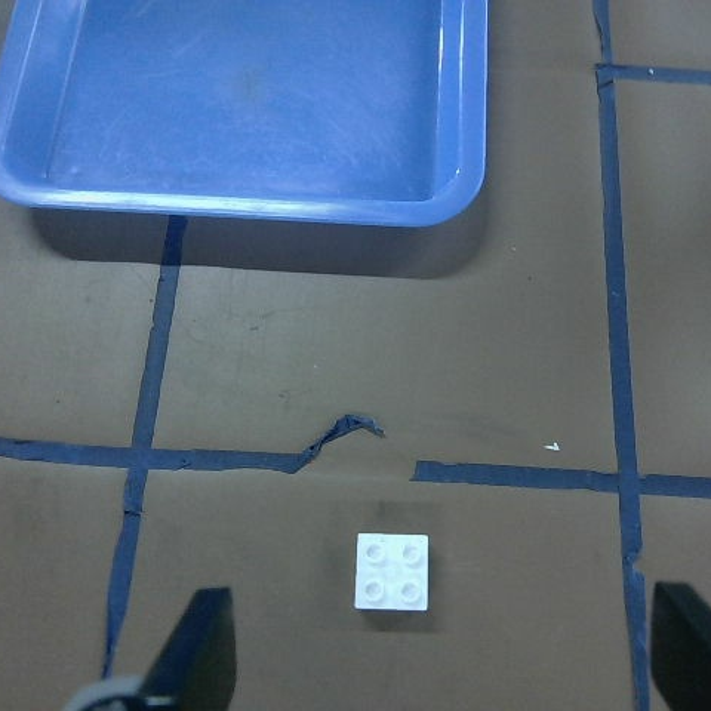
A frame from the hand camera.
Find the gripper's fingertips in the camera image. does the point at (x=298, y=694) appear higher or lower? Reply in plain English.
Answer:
In the camera image, the point at (x=298, y=694) appears lower than the gripper's fingertips.
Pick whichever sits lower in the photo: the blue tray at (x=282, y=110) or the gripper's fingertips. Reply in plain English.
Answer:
The gripper's fingertips are lower in the photo.
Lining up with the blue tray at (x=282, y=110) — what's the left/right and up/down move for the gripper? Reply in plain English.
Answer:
The gripper is lined up with the blue tray once it moves 7.4 cm left and 17.2 cm up.
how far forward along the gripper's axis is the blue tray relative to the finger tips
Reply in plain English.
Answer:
The approach-axis offset between the TCP and the blue tray is 25.7 cm.
